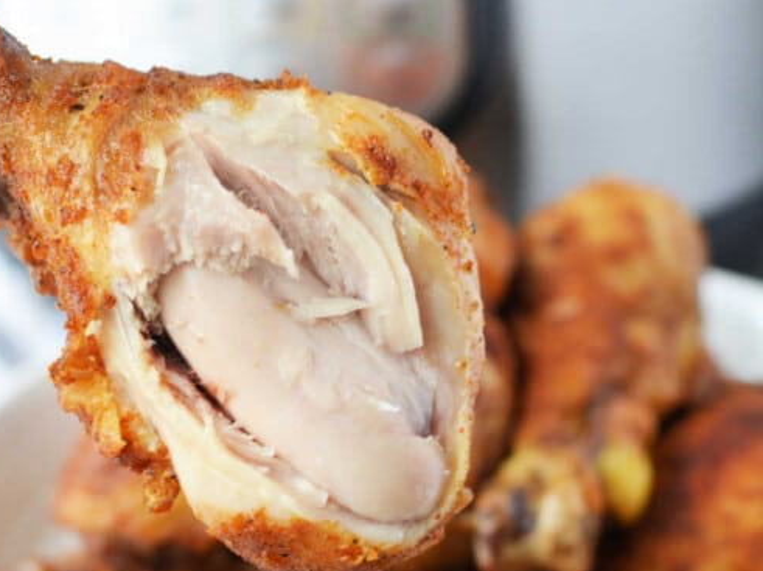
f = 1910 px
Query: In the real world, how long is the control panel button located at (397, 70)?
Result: 1.1 in.
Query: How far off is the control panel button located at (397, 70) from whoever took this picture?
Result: 20.4 in.
